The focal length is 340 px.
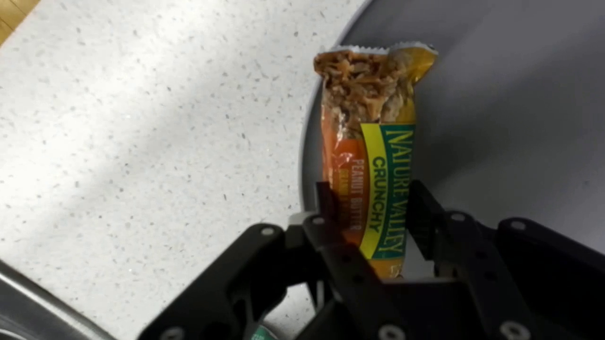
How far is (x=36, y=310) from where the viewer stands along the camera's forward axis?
0.227 meters

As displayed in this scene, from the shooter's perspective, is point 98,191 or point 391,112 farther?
point 98,191

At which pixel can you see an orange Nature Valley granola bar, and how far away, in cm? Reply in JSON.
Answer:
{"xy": [373, 155], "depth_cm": 14.8}

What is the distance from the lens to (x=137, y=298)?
22.9cm

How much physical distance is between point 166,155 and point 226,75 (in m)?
0.058

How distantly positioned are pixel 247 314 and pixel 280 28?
139 millimetres

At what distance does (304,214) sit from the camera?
0.457 ft

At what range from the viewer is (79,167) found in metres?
0.199

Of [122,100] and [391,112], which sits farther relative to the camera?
[122,100]

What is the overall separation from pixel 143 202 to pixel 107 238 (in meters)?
0.035

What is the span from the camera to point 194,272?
224 mm

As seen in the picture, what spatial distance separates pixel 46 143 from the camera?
0.194 m

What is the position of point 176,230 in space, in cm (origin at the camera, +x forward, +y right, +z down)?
(21.4, -8.0, 4.0)

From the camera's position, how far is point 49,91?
185 millimetres

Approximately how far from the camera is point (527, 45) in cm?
18.4

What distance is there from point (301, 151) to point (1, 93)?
0.164m

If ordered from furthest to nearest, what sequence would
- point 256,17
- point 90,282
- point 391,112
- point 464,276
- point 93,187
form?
1. point 90,282
2. point 93,187
3. point 256,17
4. point 391,112
5. point 464,276

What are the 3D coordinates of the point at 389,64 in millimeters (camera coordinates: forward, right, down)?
(142, 35, -42)
